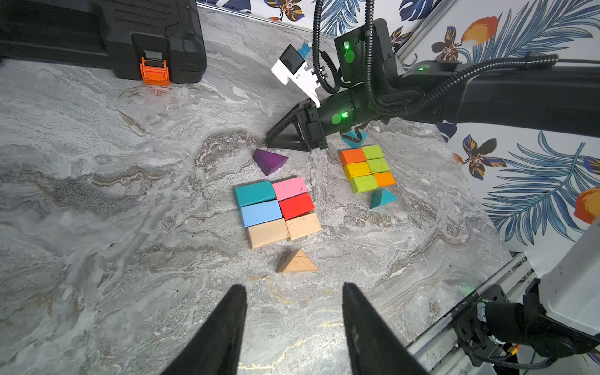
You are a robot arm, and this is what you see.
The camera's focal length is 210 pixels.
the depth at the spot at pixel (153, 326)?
232 mm
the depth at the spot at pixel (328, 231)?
369 mm
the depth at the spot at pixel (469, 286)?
453 mm
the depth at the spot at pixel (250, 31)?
496 mm
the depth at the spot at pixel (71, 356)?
201 mm
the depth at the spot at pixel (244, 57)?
454 mm
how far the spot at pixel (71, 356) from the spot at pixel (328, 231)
329 mm
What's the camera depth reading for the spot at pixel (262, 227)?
310 mm
